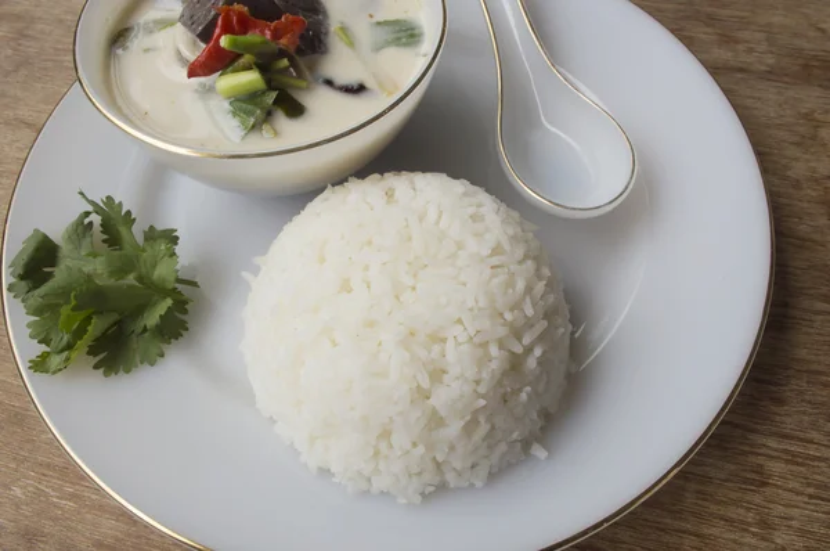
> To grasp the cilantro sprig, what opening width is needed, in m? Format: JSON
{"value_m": 0.063}
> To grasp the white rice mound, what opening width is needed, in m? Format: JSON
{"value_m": 0.102}
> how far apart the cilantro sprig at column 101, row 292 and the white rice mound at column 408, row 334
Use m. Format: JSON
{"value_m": 0.105}
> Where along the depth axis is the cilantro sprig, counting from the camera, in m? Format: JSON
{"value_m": 0.383}
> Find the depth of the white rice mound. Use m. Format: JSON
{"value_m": 0.359}
